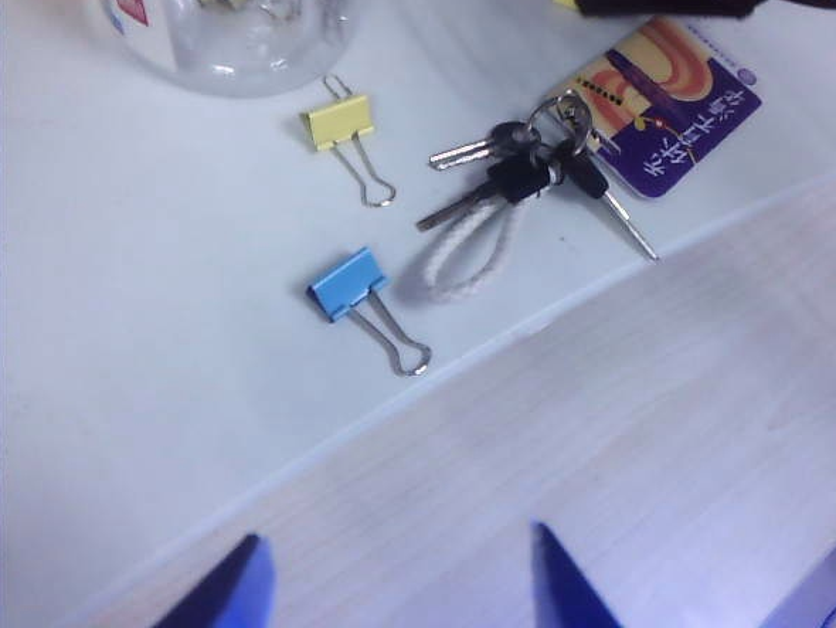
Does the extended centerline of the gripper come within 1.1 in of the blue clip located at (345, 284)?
Nope

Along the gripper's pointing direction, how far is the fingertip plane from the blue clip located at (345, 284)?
13.4 cm

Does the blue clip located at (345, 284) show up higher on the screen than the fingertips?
Yep

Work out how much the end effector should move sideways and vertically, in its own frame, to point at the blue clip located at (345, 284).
Left by 3.3 cm, down by 2.9 cm

